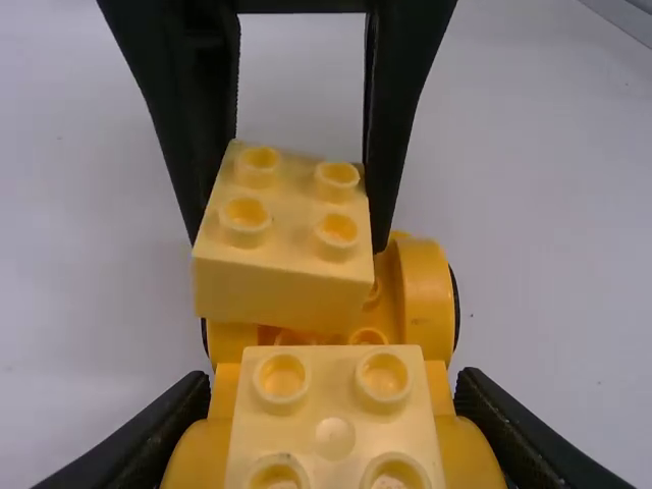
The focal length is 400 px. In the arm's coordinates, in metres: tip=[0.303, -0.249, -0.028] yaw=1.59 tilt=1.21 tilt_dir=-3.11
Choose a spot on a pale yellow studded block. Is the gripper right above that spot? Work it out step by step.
Pale yellow studded block: pixel (283, 257)
Spot straight below the gripper: (336, 392)
Error right in the picture ≈ -0.010 m
Error up in the picture ≈ 0.009 m
Picture right, in the arm's axes = (cos(yaw), sin(yaw)) = (cos(1.59), sin(1.59)) = (-0.019, 1.000)
Picture up, in the arm's axes = (-sin(yaw), cos(yaw)) = (-1.000, -0.019)
Move = error right · picture right + error up · picture up = -0.010 · (-0.019, 1.000) + 0.009 · (-1.000, -0.019) = (-0.009, -0.010) m
New position = tip + move = (0.303, -0.249) + (-0.009, -0.010) = (0.294, -0.259) m
Length of the move = √((-0.009)² + (-0.010)²) = 0.013 m
Lined up (within 0.02 m)? 0.013 < 0.02, so yes
